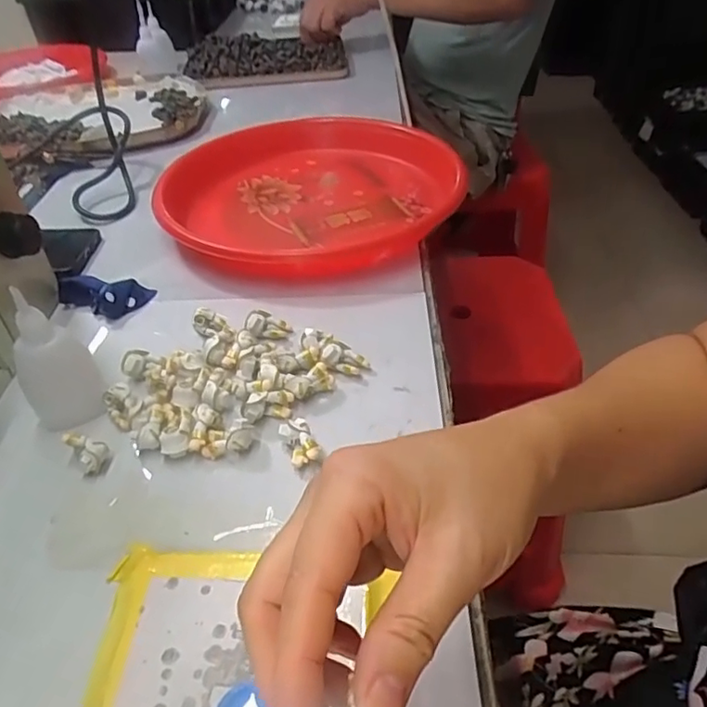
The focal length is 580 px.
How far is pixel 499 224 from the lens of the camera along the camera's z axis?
4.562 feet

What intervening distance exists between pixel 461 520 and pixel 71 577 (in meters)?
0.221

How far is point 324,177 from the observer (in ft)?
2.061

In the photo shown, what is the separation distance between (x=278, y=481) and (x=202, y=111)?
2.035 ft

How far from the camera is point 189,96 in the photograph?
0.856m

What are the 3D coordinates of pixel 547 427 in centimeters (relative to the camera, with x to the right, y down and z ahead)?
(7.6, 2.9, 22.8)

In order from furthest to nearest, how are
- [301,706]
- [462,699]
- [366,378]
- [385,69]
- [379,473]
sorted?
1. [385,69]
2. [366,378]
3. [462,699]
4. [379,473]
5. [301,706]

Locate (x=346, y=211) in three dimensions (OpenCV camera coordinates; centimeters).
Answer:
(-0.7, -14.0, 57.3)

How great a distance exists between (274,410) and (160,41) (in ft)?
2.684

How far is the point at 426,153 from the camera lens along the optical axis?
61.9 cm

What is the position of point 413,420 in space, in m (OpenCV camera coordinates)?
(0.038, 0.043, 0.369)

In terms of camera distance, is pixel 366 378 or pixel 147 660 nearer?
pixel 147 660

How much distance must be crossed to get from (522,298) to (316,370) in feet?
1.879

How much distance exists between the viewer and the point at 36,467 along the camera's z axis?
354mm

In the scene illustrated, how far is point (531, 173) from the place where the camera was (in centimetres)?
127.9

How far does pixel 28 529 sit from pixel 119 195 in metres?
0.416

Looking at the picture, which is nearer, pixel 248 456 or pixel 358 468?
pixel 358 468

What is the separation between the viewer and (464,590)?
169 millimetres

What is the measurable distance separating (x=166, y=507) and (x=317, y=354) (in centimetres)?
13.8

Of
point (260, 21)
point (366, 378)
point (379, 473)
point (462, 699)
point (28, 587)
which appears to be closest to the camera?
point (379, 473)

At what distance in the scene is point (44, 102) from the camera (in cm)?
84.4

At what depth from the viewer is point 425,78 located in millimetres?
1217

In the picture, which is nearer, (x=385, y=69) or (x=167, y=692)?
(x=167, y=692)
